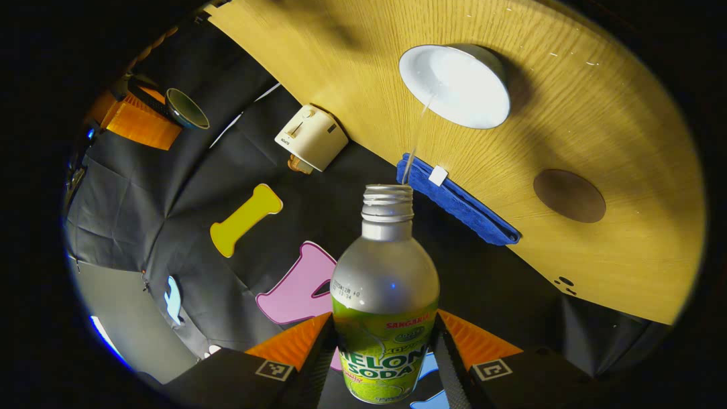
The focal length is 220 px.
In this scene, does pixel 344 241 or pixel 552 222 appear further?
pixel 344 241

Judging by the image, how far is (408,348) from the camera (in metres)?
0.090

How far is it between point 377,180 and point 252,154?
42.1cm

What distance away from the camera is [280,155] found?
0.675 metres

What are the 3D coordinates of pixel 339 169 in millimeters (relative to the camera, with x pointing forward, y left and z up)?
(644, 75, 120)

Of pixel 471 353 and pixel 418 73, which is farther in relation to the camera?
pixel 418 73

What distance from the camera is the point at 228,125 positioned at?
53.7 cm

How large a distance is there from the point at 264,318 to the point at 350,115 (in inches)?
26.80

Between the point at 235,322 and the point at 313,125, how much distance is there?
75.0cm

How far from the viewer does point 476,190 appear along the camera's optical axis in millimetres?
362

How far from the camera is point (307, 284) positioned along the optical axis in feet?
1.710

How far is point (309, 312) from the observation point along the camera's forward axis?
1.634 feet

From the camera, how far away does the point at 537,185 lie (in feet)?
0.650

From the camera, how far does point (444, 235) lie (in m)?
0.507

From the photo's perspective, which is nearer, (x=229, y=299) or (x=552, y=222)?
(x=552, y=222)

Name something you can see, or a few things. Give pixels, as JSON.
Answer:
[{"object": "teacup", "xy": [455, 84]}, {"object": "coaster", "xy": [569, 196]}, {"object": "tilted water bottle", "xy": [385, 308]}]

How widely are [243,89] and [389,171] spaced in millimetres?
564

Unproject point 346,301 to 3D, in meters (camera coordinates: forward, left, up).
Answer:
(0.096, 0.009, -0.054)
